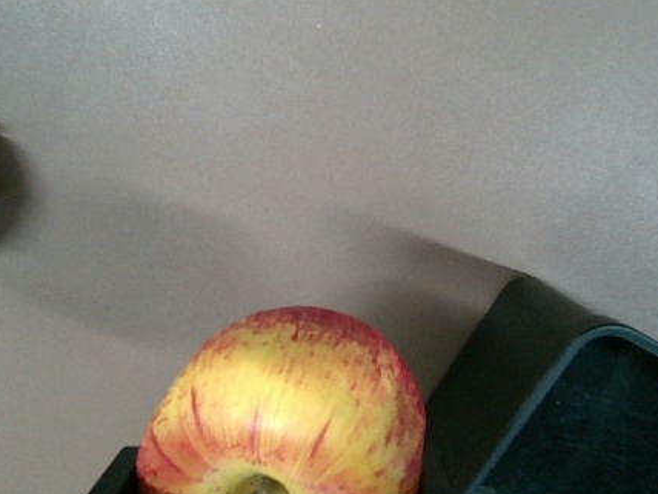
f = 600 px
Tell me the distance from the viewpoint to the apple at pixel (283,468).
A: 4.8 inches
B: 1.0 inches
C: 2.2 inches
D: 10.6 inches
A: 4.8 inches
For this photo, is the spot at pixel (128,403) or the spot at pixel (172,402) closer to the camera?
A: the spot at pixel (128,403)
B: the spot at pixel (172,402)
B: the spot at pixel (172,402)
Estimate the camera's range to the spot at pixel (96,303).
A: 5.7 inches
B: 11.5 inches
B: 11.5 inches
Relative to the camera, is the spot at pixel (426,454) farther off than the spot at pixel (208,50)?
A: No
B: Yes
A: No
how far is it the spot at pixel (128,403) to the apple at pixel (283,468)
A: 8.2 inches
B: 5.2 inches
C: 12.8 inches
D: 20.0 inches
A: 8.2 inches
